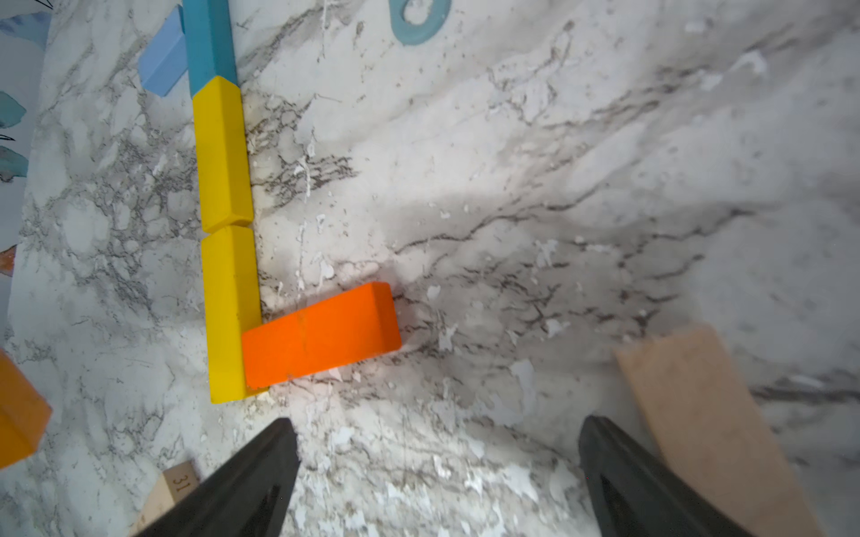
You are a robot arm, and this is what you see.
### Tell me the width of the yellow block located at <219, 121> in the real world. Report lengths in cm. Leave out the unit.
3.1

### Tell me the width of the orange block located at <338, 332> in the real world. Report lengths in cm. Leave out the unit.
2.8

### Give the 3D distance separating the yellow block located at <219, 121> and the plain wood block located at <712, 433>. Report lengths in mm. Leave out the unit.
263

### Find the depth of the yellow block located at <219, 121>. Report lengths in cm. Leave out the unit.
18.4

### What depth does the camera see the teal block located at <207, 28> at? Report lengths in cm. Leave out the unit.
19.8

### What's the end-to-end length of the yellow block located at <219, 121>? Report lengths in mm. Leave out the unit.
91

